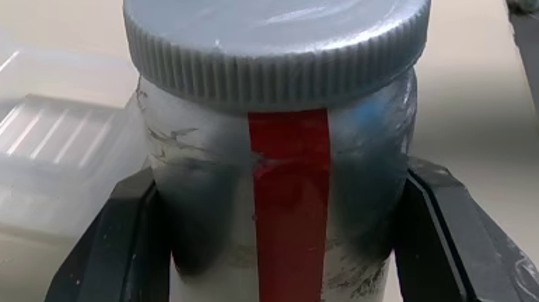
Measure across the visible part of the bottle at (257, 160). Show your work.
Actual size: about 4.7 cm
Endpoints: (150, 145), (404, 181)
Size in pixels = sqrt((404 - 150)^2 + (181 - 145)^2) = 257 px
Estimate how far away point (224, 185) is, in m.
0.091
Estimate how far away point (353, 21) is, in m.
0.082
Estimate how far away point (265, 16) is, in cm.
8.5
